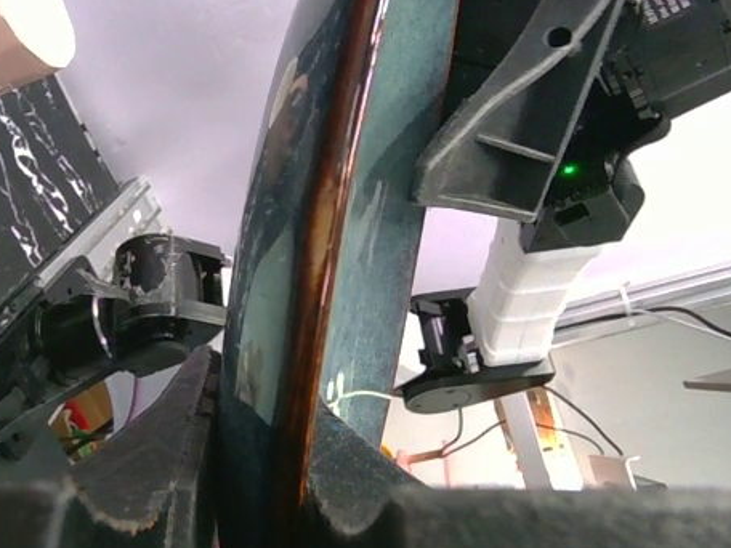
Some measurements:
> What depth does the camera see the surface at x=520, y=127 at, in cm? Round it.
25cm
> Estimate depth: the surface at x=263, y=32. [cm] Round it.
67cm
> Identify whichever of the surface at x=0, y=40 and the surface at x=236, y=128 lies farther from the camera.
The surface at x=236, y=128
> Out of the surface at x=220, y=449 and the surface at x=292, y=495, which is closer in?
The surface at x=292, y=495
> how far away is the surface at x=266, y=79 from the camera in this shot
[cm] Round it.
69cm
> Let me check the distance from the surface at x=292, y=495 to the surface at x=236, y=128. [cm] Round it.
67cm
